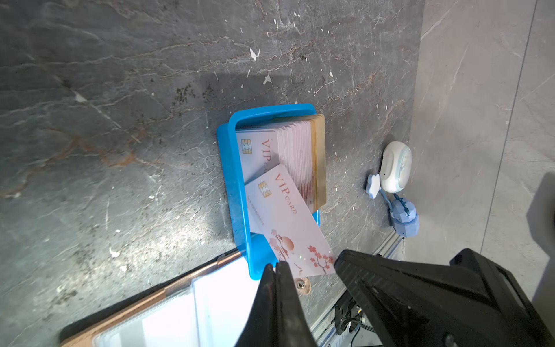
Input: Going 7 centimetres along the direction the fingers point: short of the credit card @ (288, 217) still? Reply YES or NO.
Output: NO
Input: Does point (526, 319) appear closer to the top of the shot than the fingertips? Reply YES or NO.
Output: NO.
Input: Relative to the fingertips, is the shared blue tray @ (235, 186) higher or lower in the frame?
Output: The shared blue tray @ (235, 186) is higher in the frame.
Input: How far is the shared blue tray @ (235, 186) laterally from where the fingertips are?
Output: It comes to 31 millimetres to the left.
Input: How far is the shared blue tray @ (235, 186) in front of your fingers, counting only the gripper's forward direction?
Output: That'd be 60 millimetres.
